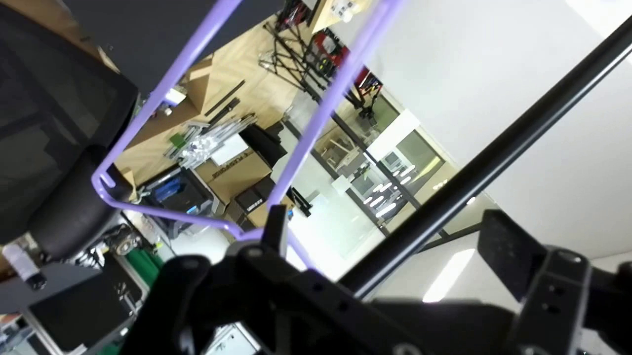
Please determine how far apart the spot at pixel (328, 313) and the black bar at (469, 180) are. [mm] ~219 millimeters.
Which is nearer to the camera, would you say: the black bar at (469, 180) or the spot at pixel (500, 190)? The black bar at (469, 180).
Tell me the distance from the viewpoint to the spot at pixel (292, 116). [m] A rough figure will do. ~4.91 meters.
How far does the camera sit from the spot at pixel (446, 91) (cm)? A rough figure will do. ~216 centimeters.
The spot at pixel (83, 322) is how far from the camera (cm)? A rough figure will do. ~210 centimeters.
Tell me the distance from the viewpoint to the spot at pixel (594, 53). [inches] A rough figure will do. ~12 inches.
